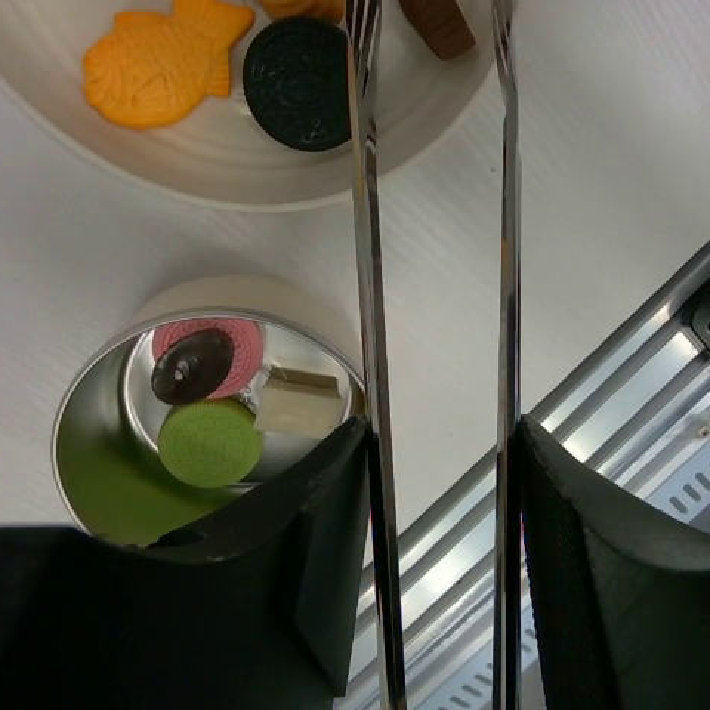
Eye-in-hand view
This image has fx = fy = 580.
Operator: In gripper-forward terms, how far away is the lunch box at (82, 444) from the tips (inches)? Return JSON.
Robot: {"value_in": 1.2}
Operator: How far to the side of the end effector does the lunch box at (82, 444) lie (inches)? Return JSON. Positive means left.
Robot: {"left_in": 5.3}
